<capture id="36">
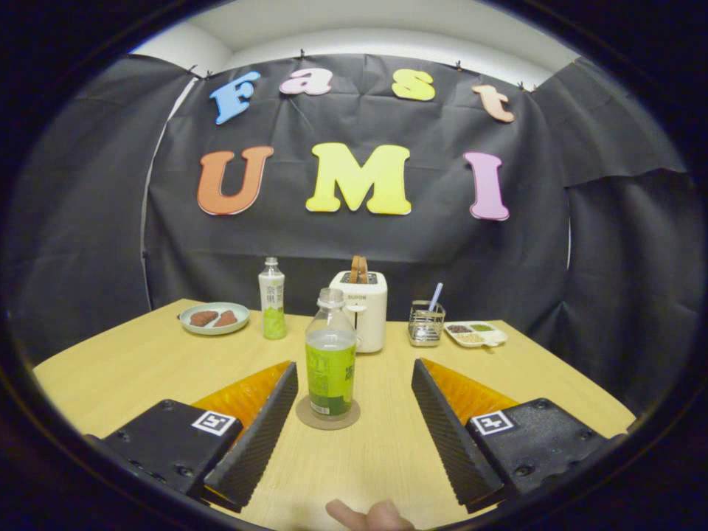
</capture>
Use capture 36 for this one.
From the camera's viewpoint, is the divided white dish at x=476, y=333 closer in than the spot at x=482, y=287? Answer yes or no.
Yes.
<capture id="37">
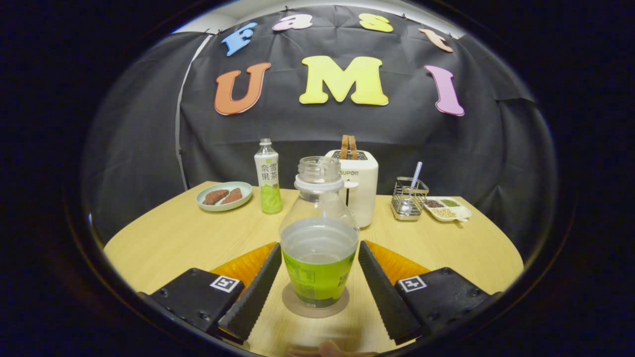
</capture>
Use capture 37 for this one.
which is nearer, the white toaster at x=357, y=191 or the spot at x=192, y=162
The white toaster at x=357, y=191 sits closer.
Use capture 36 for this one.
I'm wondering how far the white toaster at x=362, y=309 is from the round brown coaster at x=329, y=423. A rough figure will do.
I get 26 cm.
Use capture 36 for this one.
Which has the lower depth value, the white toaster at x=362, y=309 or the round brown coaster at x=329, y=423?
Pretty sure it's the round brown coaster.
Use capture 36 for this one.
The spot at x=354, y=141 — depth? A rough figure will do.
About 72 cm from the camera.
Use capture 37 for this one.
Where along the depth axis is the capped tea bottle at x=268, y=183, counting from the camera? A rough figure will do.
Around 37 cm.
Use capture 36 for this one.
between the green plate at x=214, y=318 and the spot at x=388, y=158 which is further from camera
The spot at x=388, y=158 sits farther back.
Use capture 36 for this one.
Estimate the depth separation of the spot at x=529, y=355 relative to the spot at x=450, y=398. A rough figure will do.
30 cm, approximately.
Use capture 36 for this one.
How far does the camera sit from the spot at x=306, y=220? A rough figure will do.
Its depth is about 74 cm.
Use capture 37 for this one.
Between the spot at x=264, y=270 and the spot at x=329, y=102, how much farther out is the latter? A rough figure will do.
My estimate is 42 cm.
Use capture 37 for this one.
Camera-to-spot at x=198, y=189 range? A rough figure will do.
54 cm, roughly.
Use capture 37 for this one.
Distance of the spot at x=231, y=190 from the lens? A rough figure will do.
51 cm.
